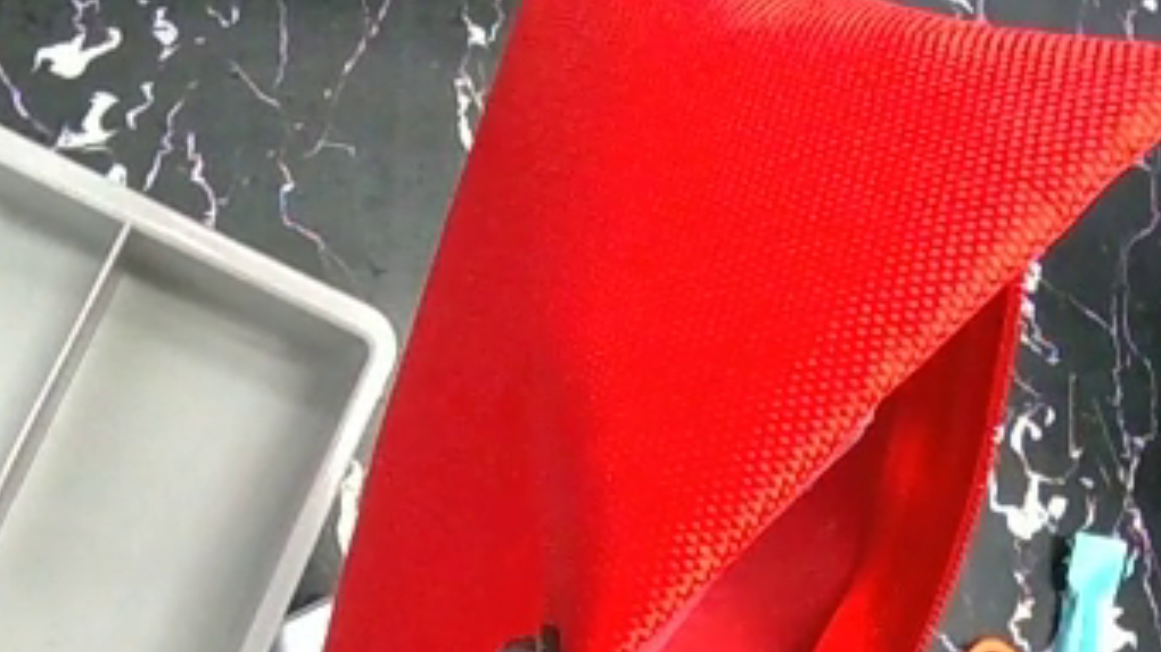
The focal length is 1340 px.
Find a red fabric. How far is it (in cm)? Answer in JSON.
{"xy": [691, 421], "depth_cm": 13.4}
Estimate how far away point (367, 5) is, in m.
0.38
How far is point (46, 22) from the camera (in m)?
0.35
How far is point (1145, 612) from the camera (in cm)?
45.6
